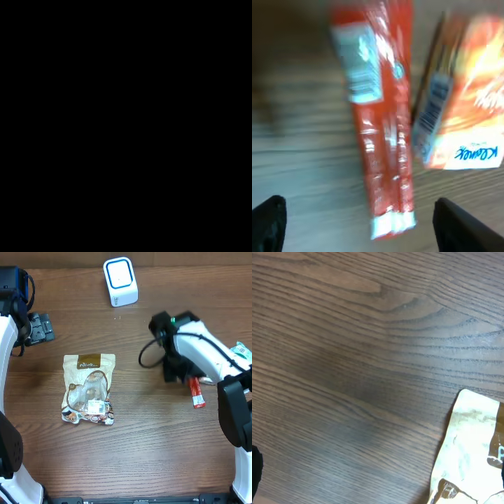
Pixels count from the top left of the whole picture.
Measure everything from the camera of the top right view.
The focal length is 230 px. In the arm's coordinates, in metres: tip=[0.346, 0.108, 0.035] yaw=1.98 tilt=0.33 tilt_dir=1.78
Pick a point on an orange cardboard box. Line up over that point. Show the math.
Orange cardboard box: at (483, 91)
Going straight down, the gripper lands at: (338, 153)
Offset right in the image ≈ 0.065 m
Offset up in the image ≈ 0.040 m
Image right, in the arm's axes = (cos(yaw), sin(yaw)) = (cos(1.98), sin(1.98)) = (-0.398, 0.917)
Image up, in the arm's axes = (-sin(yaw), cos(yaw)) = (-0.917, -0.398)
Move = offset right × image right + offset up × image up = 0.065 × (-0.398, 0.917) + 0.040 × (-0.917, -0.398) = (-0.063, 0.044) m
Target = tip + move = (0.346, 0.108) + (-0.063, 0.044) = (0.283, 0.152) m
Distance to move = √((-0.063)² + 0.044²) = 0.077 m
Lined up to begin with (within 0.02 m)? 0.077 ≥ 0.02, so no
